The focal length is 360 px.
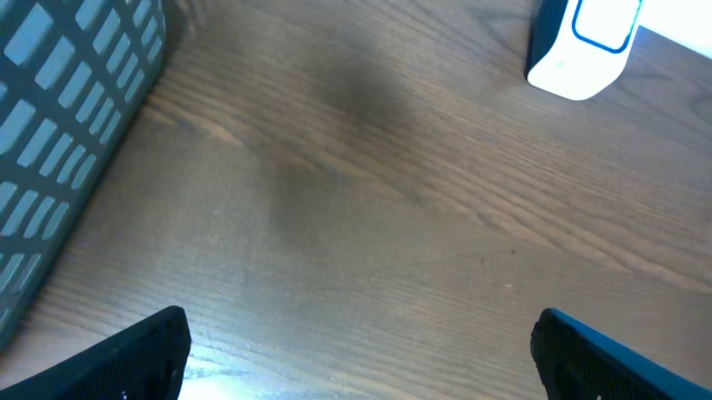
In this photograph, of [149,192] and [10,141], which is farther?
[149,192]

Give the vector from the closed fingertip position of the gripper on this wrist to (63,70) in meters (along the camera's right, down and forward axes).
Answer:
(-0.150, -0.100, 0.087)

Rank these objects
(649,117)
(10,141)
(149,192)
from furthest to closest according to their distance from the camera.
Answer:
(649,117)
(149,192)
(10,141)

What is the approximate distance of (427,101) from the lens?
39.0 cm

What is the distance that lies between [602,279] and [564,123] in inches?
7.26

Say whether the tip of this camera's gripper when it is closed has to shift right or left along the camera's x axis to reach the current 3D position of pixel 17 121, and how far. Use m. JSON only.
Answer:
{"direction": "left", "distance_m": 0.157}

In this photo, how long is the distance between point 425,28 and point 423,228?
22.8 cm

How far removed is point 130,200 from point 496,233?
348 mm

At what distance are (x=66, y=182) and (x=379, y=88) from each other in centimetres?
28.0

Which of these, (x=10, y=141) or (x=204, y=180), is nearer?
(x=10, y=141)

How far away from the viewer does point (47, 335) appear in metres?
0.27

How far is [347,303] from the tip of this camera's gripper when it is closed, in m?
0.24

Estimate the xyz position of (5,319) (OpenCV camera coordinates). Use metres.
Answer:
(-0.239, 0.080, 0.242)

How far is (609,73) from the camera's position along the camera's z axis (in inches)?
15.24

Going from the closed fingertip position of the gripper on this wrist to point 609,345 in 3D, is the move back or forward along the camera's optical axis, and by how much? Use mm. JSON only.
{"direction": "back", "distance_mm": 24}

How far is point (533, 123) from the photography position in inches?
16.45

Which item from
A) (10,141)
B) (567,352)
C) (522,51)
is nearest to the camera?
(567,352)

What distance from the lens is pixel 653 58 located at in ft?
1.60

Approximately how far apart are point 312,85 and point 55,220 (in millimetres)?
238

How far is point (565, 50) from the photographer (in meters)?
0.37

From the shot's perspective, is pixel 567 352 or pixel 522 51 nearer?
pixel 567 352

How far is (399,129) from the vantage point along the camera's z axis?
1.232 ft

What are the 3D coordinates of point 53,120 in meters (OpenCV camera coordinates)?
(-0.163, -0.043, 0.191)

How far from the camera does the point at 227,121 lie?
0.34 m

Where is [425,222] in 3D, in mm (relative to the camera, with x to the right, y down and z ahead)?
(67, 22, 363)

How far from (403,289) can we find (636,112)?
39.1 centimetres

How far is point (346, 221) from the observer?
1.129 ft
